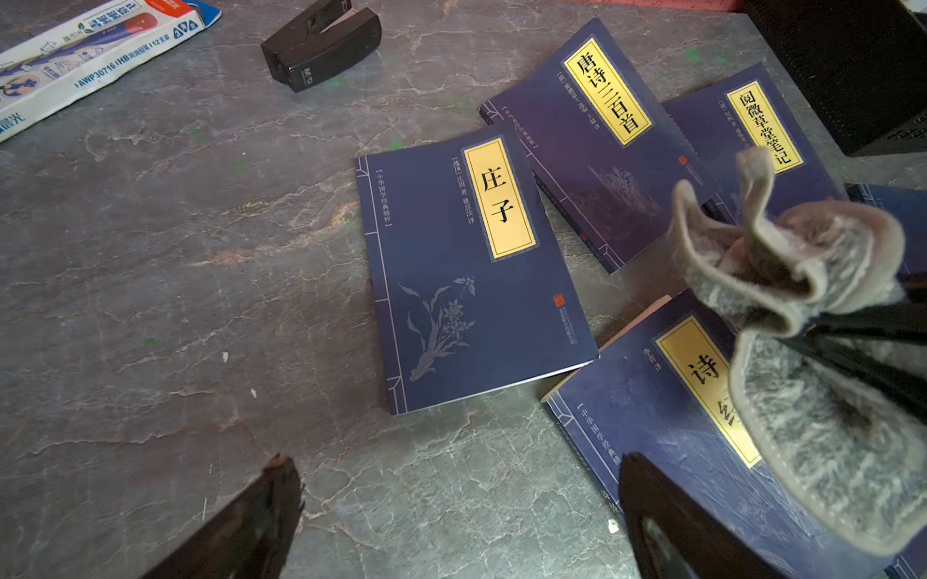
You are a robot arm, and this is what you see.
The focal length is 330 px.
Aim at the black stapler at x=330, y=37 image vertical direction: up
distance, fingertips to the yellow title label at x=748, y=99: 18 inches
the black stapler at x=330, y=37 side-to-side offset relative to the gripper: left by 4 inches
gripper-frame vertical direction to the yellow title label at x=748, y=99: up
